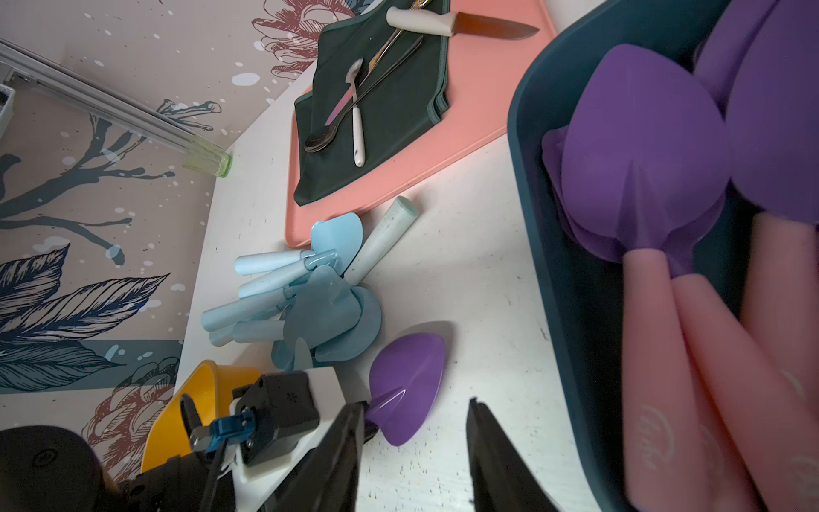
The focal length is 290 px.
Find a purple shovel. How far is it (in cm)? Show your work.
Position in the image: (408, 367)
Edges: (387, 441), (416, 333)
Size in pixels = sqrt((416 - 387)^2 + (441 - 333)^2) = 112 px
Real size ≈ 8.9 cm
Distance from the camera = focal length * real size / size in pixels = 290 * 8.9 / 112 = 23.0 cm
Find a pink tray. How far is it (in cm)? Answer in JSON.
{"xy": [487, 62], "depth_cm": 27.2}
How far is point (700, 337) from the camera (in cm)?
12.1
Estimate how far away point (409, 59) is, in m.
0.339
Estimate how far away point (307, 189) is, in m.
0.405
